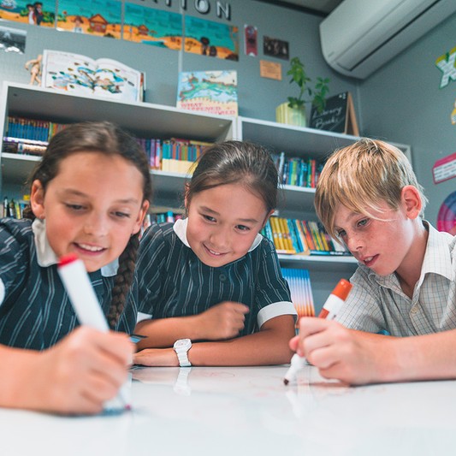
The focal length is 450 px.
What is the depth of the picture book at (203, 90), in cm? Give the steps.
Opposite edges: (177, 92), (237, 92)
True span ≈ 34.7 cm
Apparent span = 237 - 177 = 60 px
Distance = focal length · true span / apparent span = 450 · 34.7 / 60 = 260.3 cm
